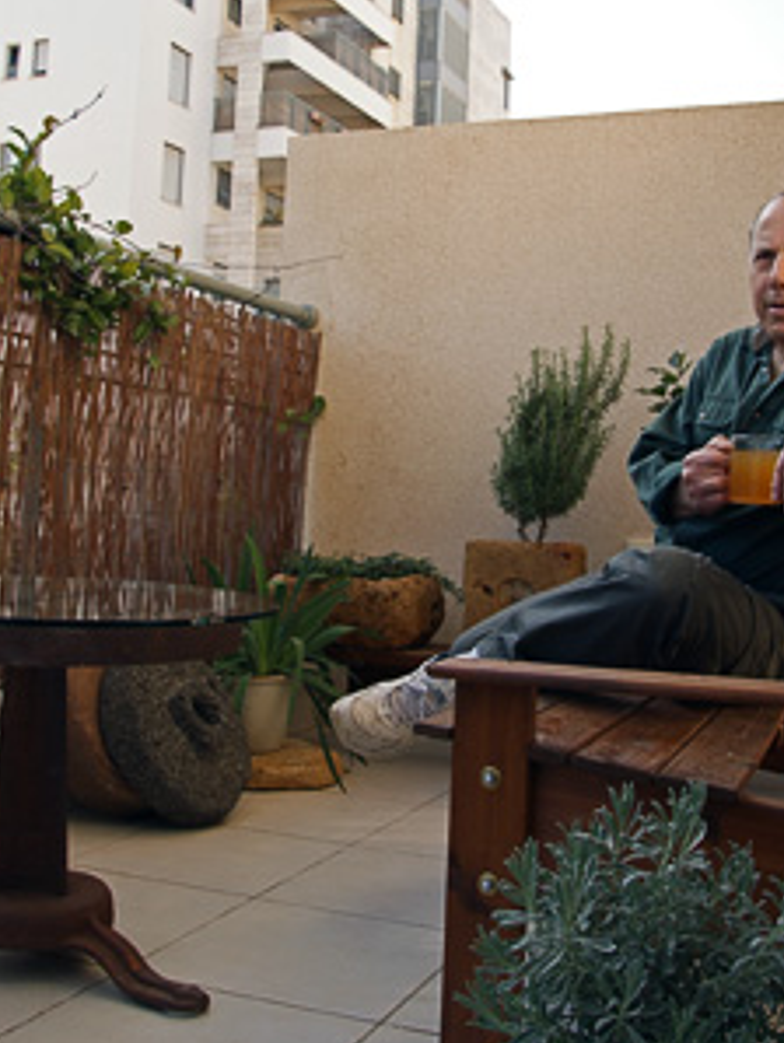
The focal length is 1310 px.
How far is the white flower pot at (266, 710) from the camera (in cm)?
397.5
